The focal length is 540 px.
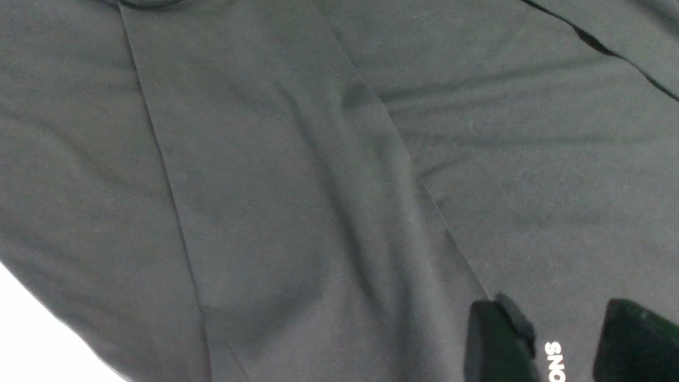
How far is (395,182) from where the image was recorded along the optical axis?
0.35 meters

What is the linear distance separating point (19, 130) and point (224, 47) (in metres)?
0.14

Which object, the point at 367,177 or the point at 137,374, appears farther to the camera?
the point at 367,177

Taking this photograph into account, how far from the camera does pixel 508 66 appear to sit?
386 mm

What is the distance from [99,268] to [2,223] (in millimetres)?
66

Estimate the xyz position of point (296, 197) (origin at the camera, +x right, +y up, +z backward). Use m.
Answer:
(-0.027, -0.004, -0.344)

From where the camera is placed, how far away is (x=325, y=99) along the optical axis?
1.213 feet

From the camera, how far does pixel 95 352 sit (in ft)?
1.00

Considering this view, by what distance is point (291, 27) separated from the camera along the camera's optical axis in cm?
38.9

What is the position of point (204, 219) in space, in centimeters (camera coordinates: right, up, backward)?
(-8.4, -1.7, -33.6)

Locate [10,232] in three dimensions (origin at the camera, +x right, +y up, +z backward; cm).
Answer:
(-19.6, -2.5, -32.8)

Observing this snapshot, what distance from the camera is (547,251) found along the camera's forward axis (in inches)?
13.36

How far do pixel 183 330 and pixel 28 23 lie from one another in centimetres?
24.1

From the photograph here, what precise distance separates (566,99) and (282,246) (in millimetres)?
225

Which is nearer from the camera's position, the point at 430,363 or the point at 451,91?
the point at 430,363

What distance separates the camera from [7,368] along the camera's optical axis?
301 mm

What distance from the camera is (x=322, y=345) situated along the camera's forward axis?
0.31 m

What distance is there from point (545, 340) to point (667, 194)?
13.6 centimetres

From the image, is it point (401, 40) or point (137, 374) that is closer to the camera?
point (137, 374)

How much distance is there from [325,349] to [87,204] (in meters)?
0.17

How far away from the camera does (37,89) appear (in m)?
0.36
